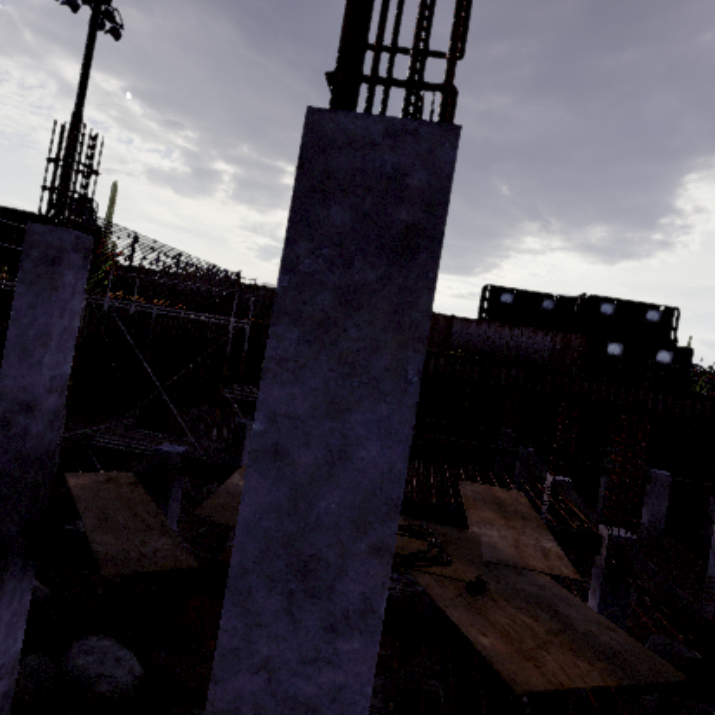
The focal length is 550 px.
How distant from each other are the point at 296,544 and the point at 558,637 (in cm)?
627

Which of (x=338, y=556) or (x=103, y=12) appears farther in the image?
(x=103, y=12)

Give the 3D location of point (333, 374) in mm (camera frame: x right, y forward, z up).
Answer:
(-91, 2110, -61)

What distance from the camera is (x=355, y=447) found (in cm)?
210

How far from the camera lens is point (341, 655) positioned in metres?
2.12

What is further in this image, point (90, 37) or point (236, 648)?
point (90, 37)

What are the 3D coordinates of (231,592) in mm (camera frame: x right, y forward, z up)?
(-477, 2169, -886)

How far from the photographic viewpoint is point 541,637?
22.9 feet

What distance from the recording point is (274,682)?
7.07ft

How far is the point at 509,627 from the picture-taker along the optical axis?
7128 millimetres

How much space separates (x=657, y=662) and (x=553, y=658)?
4.63ft

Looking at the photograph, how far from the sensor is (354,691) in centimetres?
212

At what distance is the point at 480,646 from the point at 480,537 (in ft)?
12.4

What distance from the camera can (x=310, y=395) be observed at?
2.12 m

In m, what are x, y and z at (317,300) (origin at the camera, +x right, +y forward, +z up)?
(-0.15, 2.11, 0.22)

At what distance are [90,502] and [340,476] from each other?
8.37 metres

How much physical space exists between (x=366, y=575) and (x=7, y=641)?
8260mm

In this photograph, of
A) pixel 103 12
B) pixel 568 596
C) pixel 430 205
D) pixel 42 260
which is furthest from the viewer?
pixel 103 12

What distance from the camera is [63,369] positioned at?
805 cm

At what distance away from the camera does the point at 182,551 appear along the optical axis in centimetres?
786

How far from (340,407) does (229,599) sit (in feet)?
2.76

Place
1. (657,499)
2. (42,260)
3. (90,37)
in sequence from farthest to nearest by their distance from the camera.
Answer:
(657,499), (90,37), (42,260)

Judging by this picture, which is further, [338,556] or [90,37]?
[90,37]
